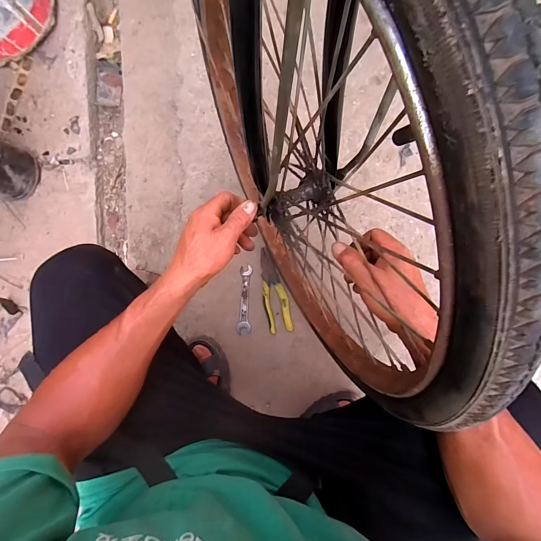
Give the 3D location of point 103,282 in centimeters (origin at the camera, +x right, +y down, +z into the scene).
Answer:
(-21.9, 1.6, 39.2)

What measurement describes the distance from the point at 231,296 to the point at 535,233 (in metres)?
0.617

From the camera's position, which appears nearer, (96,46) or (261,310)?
(261,310)

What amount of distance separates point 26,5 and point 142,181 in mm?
458

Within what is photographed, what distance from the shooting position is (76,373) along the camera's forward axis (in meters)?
0.318

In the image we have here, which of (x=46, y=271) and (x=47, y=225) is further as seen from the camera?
(x=47, y=225)

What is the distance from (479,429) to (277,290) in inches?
17.73

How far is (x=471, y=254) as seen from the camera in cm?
14.4

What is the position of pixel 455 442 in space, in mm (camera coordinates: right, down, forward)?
(190, 176, 306)

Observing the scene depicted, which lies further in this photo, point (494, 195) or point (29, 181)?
point (29, 181)

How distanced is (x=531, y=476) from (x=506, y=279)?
26.5cm

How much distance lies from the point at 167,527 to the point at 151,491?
0.142 metres

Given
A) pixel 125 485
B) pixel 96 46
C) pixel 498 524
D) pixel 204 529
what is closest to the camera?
pixel 204 529

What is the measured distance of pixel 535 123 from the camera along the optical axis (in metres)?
0.109

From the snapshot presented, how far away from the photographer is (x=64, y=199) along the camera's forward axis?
30.03 inches

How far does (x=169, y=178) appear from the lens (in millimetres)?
730

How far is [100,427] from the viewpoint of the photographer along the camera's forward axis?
329 mm

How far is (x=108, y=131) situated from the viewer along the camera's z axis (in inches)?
31.13

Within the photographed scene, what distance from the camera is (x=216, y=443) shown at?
1.310 ft

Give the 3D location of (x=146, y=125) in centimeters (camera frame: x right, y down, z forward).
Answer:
(-30.4, -35.7, 73.4)

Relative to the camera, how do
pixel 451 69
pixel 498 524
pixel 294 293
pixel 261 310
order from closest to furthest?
1. pixel 451 69
2. pixel 498 524
3. pixel 294 293
4. pixel 261 310

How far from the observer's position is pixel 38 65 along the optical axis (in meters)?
0.775

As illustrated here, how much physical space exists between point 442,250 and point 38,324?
0.458 meters
